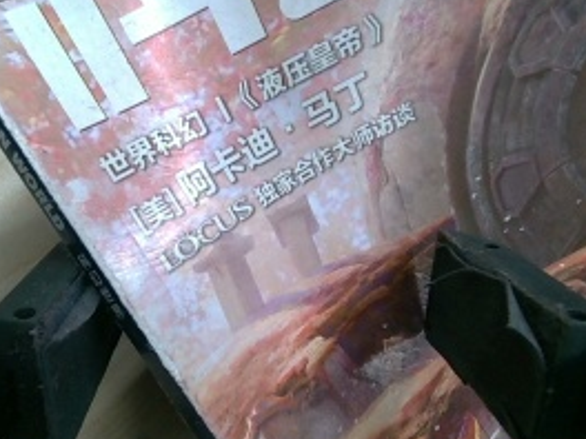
| depth to the spot at pixel <109, 433> | 11 centimetres |
| camera range to the spot at pixel <360, 302> | 9 centimetres |
| viewer distance to the spot at pixel <278, 220> | 8 centimetres |
| camera depth of the spot at pixel <276, 60> | 8 centimetres |
| Euclidean the spot at pixel <109, 433>–the spot at pixel <278, 220> | 7 centimetres |
| depth at the spot at pixel <274, 109> | 8 centimetres |
